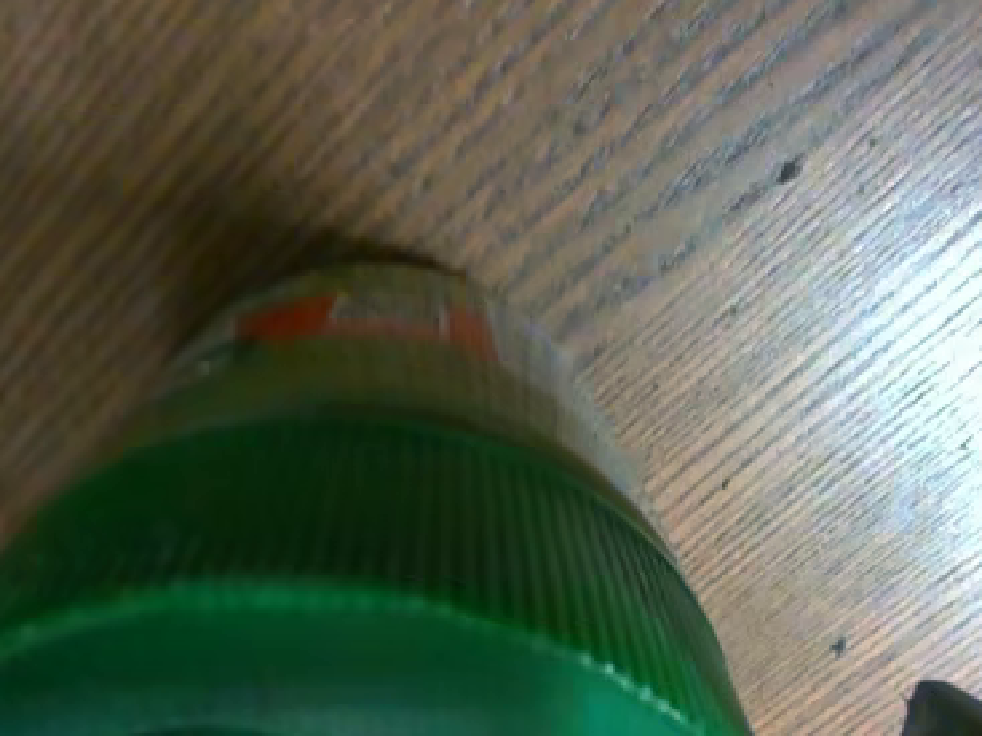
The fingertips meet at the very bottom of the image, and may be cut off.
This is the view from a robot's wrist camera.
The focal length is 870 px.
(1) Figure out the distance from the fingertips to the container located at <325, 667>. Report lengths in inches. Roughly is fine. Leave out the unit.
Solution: 2
